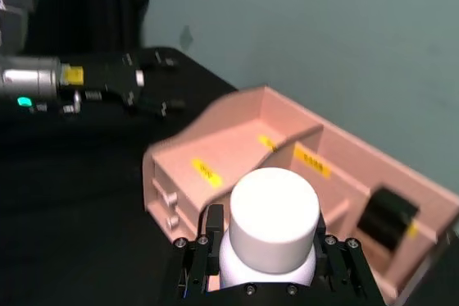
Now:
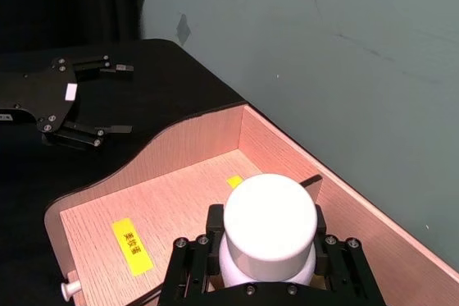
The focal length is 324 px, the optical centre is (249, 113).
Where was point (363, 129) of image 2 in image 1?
[343, 108]
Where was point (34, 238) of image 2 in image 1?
[115, 187]
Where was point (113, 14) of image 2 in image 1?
[119, 25]
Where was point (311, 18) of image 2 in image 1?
[302, 27]
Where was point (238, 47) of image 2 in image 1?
[240, 51]
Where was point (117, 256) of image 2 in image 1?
[199, 178]
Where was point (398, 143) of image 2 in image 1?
[369, 115]
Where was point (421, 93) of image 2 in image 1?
[383, 77]
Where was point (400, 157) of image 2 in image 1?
[370, 126]
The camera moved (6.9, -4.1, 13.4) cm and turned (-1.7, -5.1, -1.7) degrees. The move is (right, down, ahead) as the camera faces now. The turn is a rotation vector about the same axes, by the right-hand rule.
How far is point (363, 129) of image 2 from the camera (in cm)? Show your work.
In image 1: (343, 108)
Lens distortion: small
With the camera's turn undone = (343, 108) rotated by (1.7, 5.1, 1.7) degrees = (376, 101)
Disparity in y = 101 - 129 = -28 px
Pixels from centre = 101 - 113 = -12 px
Depth = (focal length × move down - pixels from centre × move ahead) / disparity = (324 × (-4.1) - (-12) × 13.4) / (-28) = (-1328.4 - (-160.8)) / (-28) = -1167.6 / (-28) = 41.7 cm
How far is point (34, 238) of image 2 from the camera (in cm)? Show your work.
In image 1: (115, 187)
Lens distortion: small
With the camera's turn undone = (115, 187) rotated by (1.7, 5.1, 1.7) degrees = (146, 171)
Disparity in x = 146 - 34 = 112 px
Pixels from centre = 146 - 249 = -103 px
Depth = (focal length × move right - pixels from centre × move ahead) / disparity = (324 × 6.9 - (-103) × 13.4) / 112 = (2235.6 - (-1380.2)) / 112 = 3615.8 / 112 = 32.3 cm
